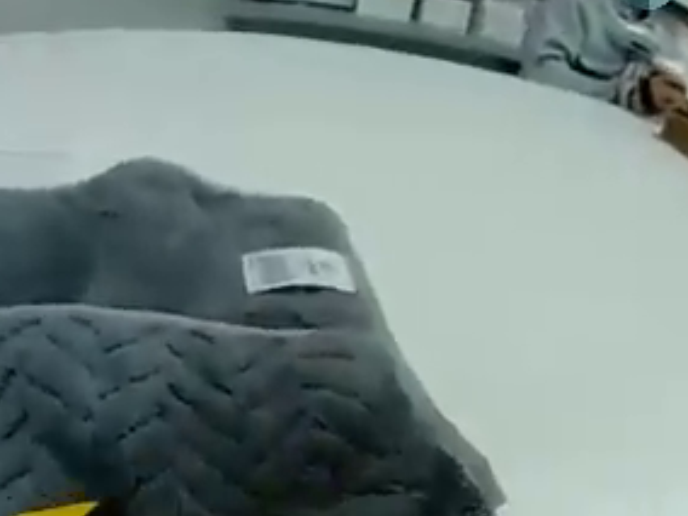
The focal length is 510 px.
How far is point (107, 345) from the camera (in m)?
0.16
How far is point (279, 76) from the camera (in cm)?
56.8
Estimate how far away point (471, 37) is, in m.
2.06
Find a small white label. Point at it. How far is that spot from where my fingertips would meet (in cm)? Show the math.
Where the fingertips would meet: at (426, 497), depth ≈ 12.8 cm
Small white label: at (272, 270), depth ≈ 22.8 cm
Ahead = object depth - fingertip depth = 22.8 - 12.8 = 10.0 cm
Right of the fingertips ≈ -6.1 cm
Down from the fingertips ≈ -6.3 cm
Distance = √(ahead² + right² + down²) = √(10.0² + (-6.1)² + (-6.3)²) = 13.3 cm
